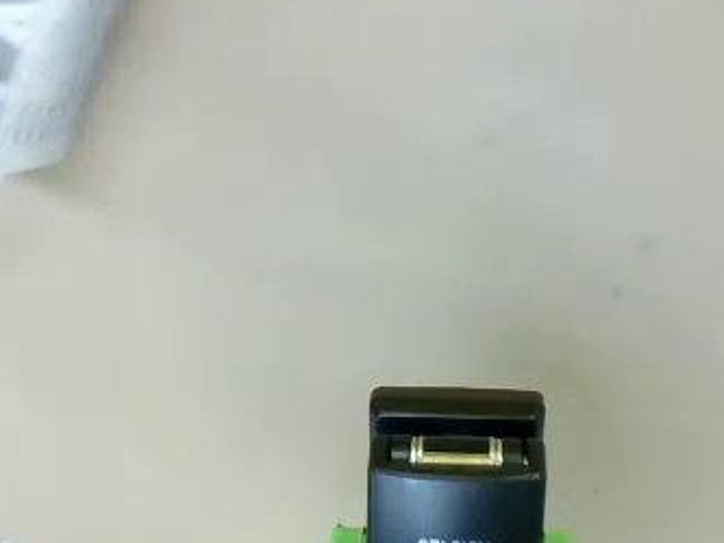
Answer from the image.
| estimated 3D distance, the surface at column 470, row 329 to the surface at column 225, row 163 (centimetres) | 13 |
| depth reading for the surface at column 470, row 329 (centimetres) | 33 |
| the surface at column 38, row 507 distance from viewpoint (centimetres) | 36 |
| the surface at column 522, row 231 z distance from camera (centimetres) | 32 |
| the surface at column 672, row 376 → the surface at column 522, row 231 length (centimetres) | 9 |
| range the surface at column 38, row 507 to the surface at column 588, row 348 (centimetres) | 28 |
